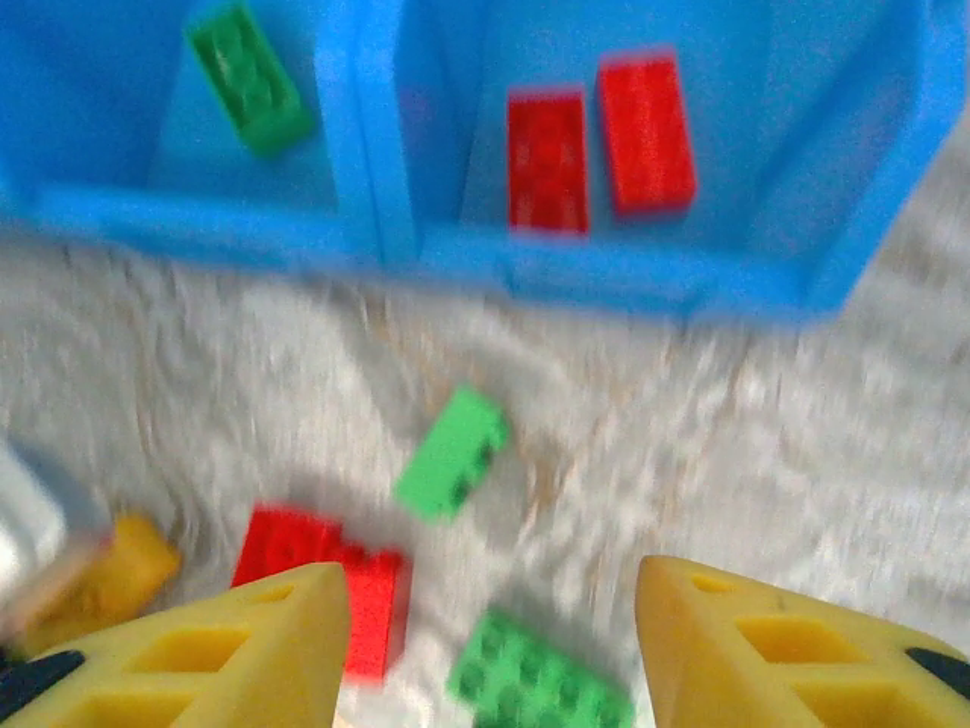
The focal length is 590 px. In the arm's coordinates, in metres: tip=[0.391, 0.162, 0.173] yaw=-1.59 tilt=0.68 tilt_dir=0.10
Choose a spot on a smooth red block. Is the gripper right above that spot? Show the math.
Smooth red block: at (641, 99)
Going straight down, the gripper lands at: (528, 535)
Gap right in the picture ≈ 0.054 m
Gap up in the picture ≈ 0.175 m
Picture right, in the arm's axes = (cos(yaw), sin(yaw)) = (cos(-1.59), sin(-1.59)) = (-0.019, -1.000)
Picture up, in the arm's axes = (-sin(yaw), cos(yaw)) = (1.000, -0.019)
Move = gap right · picture right + gap up · picture up = 0.054 · (-0.019, -1.000) + 0.175 · (1.000, -0.019) = (0.174, -0.057) m
New position = tip + move = (0.391, 0.162) + (0.174, -0.057) = (0.565, 0.105) m
Distance to move = √(0.174² + (-0.057)²) = 0.183 m
Lined up (within 0.02 m)? 0.183 ≥ 0.02, so no
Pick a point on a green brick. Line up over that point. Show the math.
Green brick: at (270, 120)
Going straight down, the gripper lands at: (528, 535)
Gap right in the picture ≈ -0.105 m
Gap up in the picture ≈ 0.177 m
Picture right, in the arm's axes = (cos(yaw), sin(yaw)) = (cos(-1.59), sin(-1.59)) = (-0.019, -1.000)
Picture up, in the arm's axes = (-sin(yaw), cos(yaw)) = (1.000, -0.019)
Move = gap right · picture right + gap up · picture up = -0.105 · (-0.019, -1.000) + 0.177 · (1.000, -0.019) = (0.179, 0.102) m
New position = tip + move = (0.391, 0.162) + (0.179, 0.102) = (0.570, 0.264) m
Distance to move = √(0.179² + 0.102²) = 0.206 m
Lined up already (within 0.02 m)? 0.206 ≥ 0.02, so no
